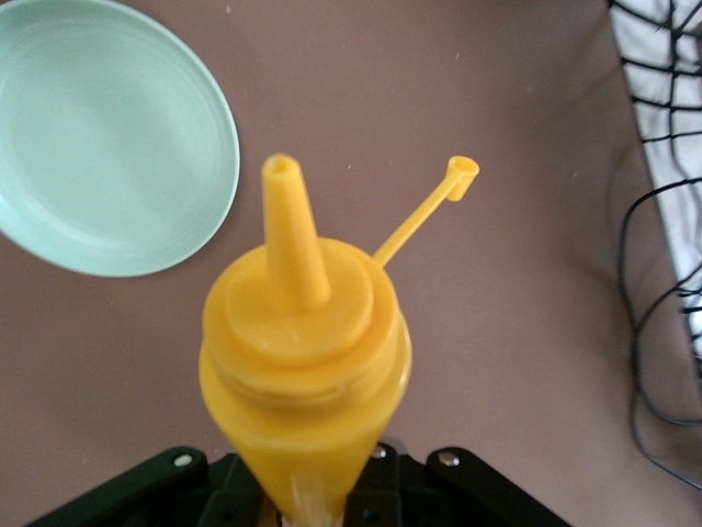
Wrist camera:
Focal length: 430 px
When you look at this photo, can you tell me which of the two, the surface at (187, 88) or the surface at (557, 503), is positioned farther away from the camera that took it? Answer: the surface at (557, 503)
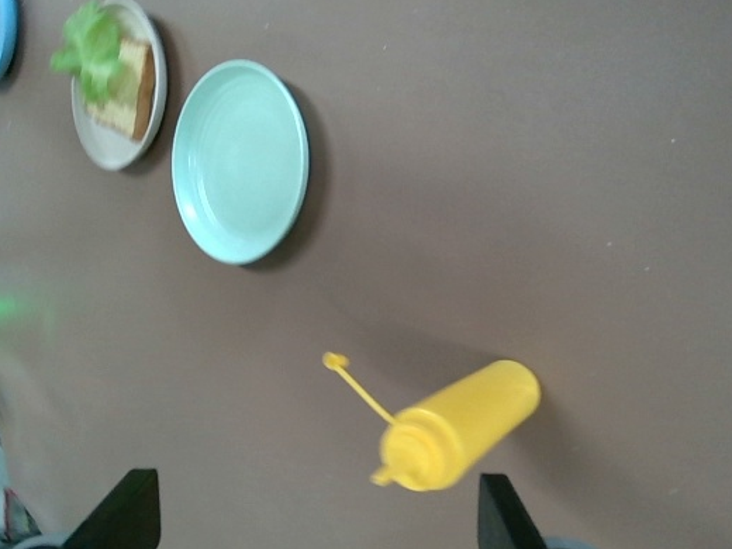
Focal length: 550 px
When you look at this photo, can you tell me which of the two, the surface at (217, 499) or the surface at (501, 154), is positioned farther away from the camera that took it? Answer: the surface at (217, 499)
